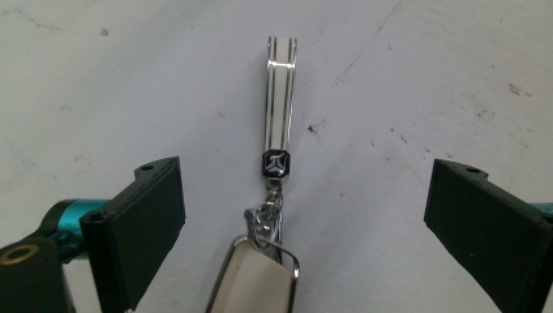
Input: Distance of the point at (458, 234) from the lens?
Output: It's roughly 8.5 cm from the lens.
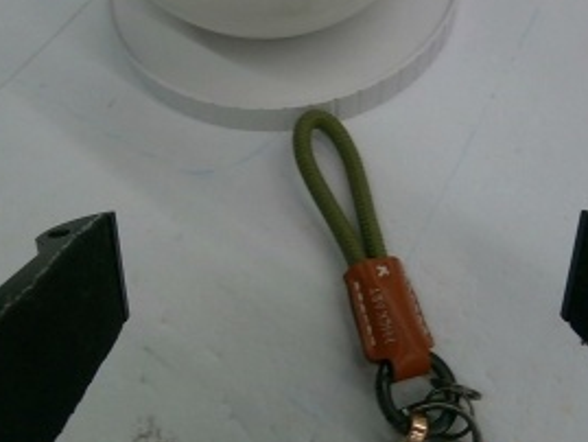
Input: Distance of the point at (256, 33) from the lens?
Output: It's roughly 17.4 cm from the lens.
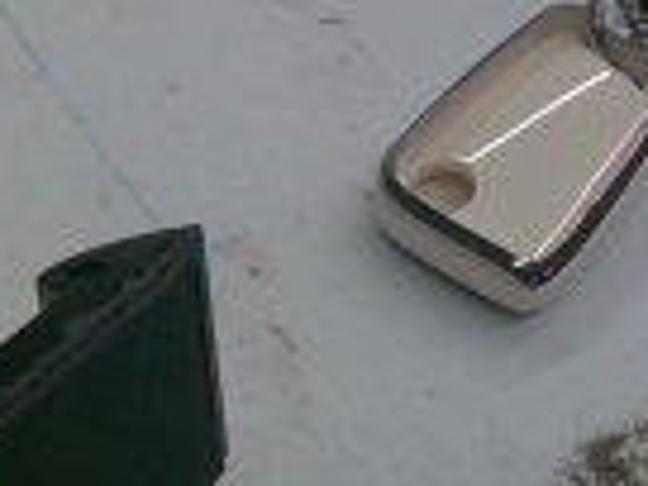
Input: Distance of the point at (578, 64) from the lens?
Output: It's roughly 20.8 cm from the lens.
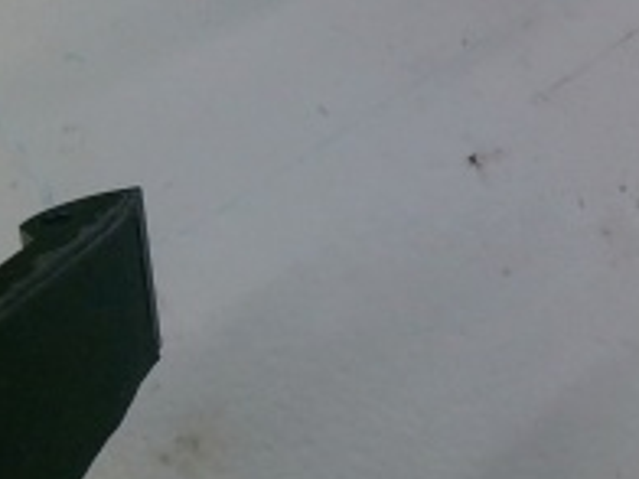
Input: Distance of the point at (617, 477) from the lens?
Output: It's roughly 18.5 cm from the lens.
